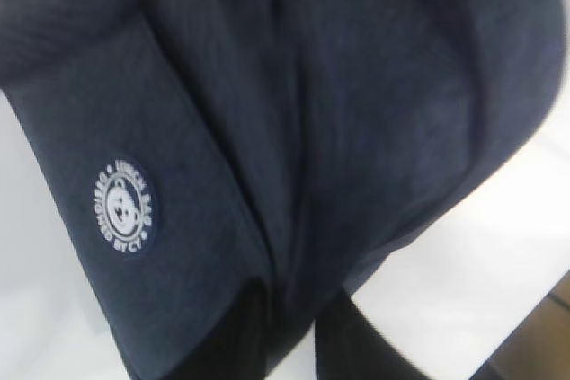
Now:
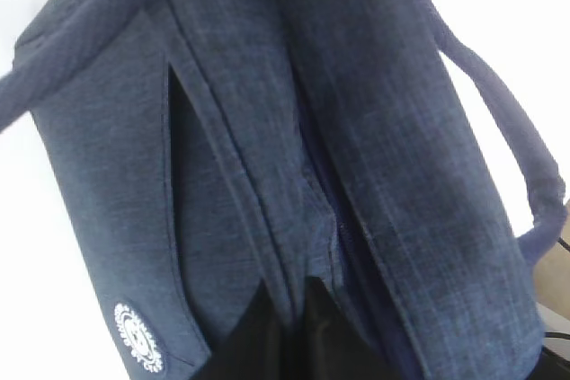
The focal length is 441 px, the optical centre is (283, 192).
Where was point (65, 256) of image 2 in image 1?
[39, 190]
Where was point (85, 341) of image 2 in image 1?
[33, 280]
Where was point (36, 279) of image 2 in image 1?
[4, 207]
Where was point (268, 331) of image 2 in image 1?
on the gripper
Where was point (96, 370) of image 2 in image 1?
[34, 314]
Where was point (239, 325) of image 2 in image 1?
on the gripper
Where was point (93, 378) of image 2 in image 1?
[29, 322]
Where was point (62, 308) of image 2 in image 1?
[20, 240]
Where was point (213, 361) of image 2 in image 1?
on the gripper
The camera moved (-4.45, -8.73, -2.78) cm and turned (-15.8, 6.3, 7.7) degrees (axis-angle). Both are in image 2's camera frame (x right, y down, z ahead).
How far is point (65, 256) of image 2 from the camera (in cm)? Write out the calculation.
Same point in image 1: (39, 190)
Lens distortion: small
Without the rotation = (39, 190) rotated by (15.8, -6.3, -7.7) degrees = (-44, 101)
Disparity in y = 101 − 256 = -155 px
Pixels from centre = 101 − 192 = -91 px
Depth = (focal length × move down − pixels from centre × move ahead) / disparity = (441 × (-8.73) − (-91) × (-2.78)) / (-155) = (-3849.93 − 252.98) / (-155) = -4102.91 / (-155) = 26.5 cm
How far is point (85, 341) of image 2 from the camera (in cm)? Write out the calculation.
Same point in image 1: (33, 280)
Lens distortion: small
Without the rotation = (33, 280) rotated by (15.8, -6.3, -7.7) degrees = (-21, 197)
Disparity in y = 197 − 341 = -144 px
Pixels from centre = 197 − 192 = 5 px
Depth = (focal length × move down − pixels from centre × move ahead) / disparity = (441 × (-8.73) − 5 × (-2.78)) / (-144) = (-3849.93 − (-13.9)) / (-144) = -3836.03 / (-144) = 26.6 cm
